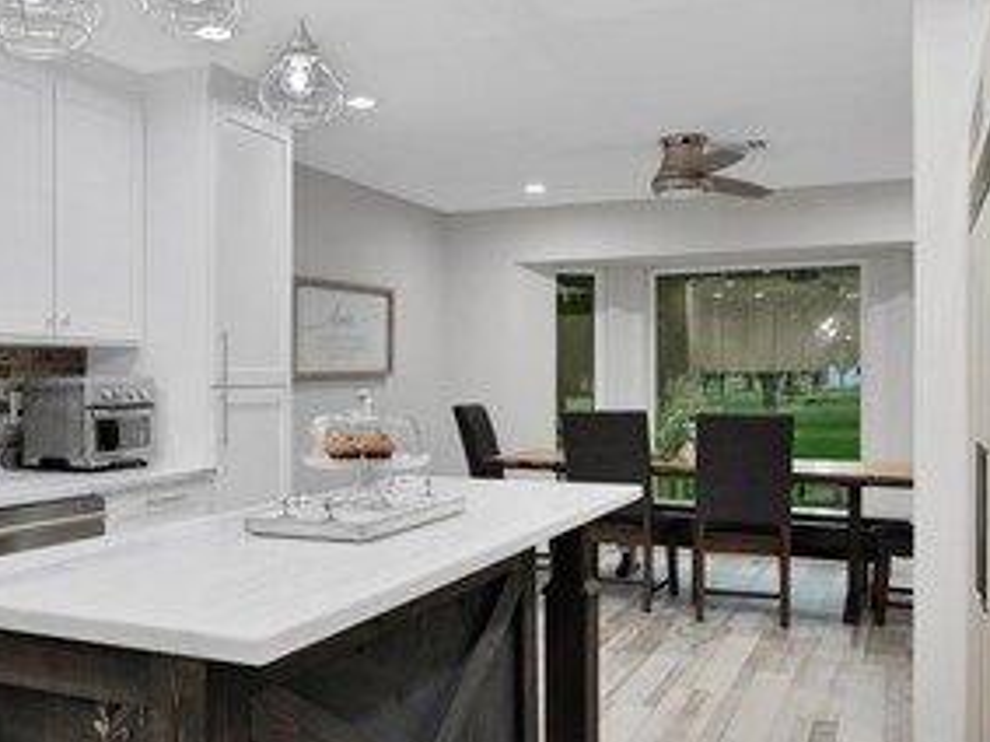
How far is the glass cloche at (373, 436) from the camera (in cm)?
255.1
